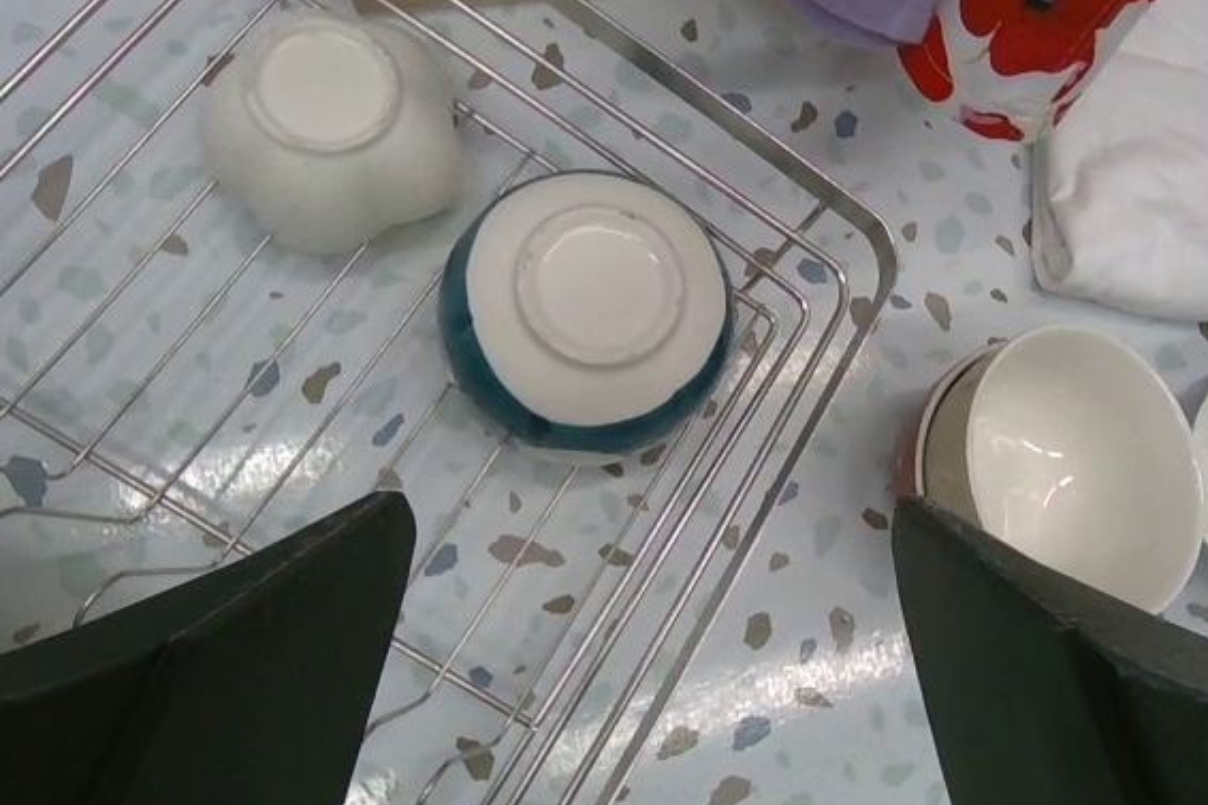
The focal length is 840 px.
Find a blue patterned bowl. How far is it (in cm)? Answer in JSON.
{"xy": [585, 287], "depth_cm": 28.0}
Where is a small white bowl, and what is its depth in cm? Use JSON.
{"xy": [325, 127], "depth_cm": 29.3}
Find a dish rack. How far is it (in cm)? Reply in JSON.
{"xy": [210, 387], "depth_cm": 32.9}
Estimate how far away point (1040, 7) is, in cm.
25.7
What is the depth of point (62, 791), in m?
0.067
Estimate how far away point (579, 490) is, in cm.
35.7
